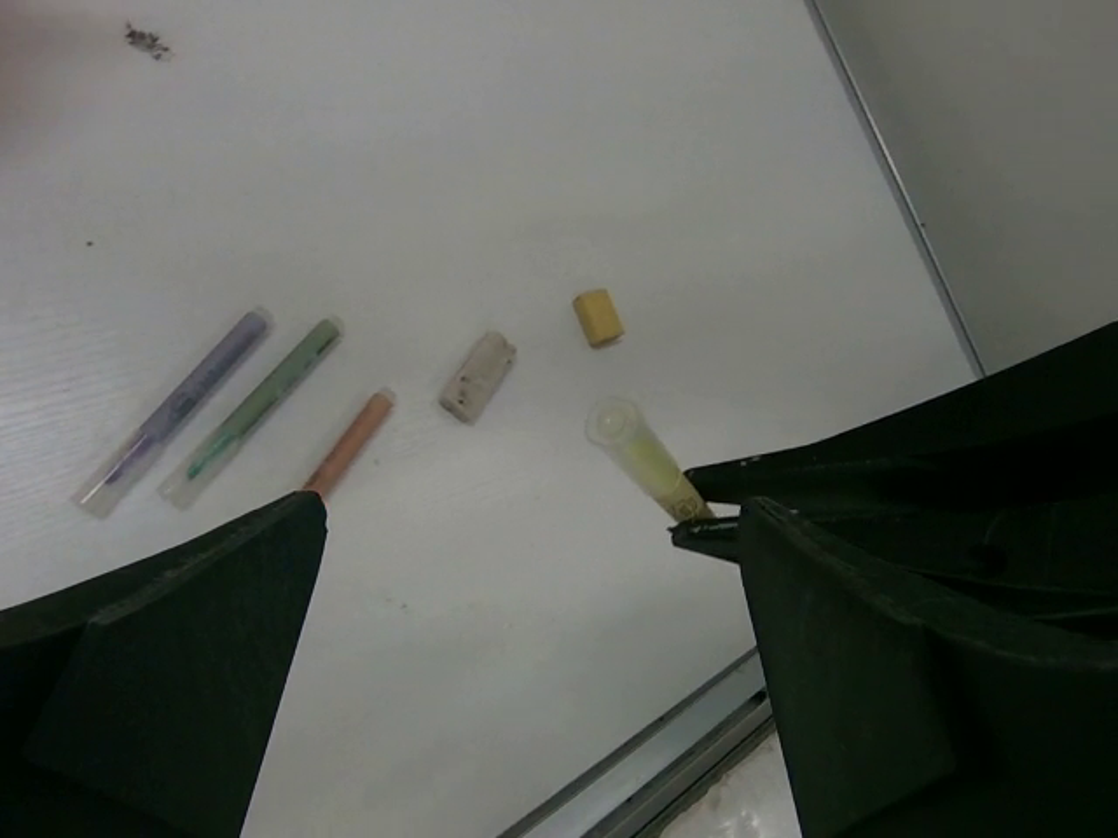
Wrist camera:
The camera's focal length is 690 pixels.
The real width of the grey eraser at pixel (477, 376) is roughly 2.4 cm.
For the red pen at pixel (350, 440) versus the yellow eraser at pixel (598, 316), the deeper object is the yellow eraser.
The distance from the camera to the grey eraser at pixel (477, 376) comes out to 37.6 cm.
Looking at the metal rail at pixel (664, 769) and the green pen at pixel (262, 405), the camera sits closer to the green pen.
The purple pen at pixel (175, 411) has a depth from the camera of 30.1 cm.
